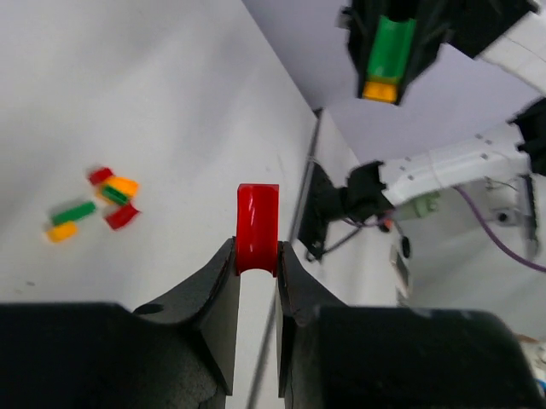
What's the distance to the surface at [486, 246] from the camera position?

112.1 centimetres

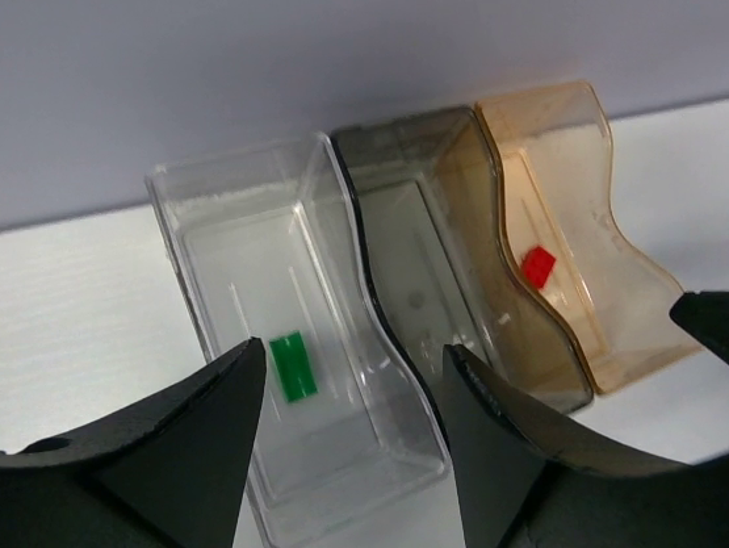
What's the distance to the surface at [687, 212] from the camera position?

37.5 centimetres

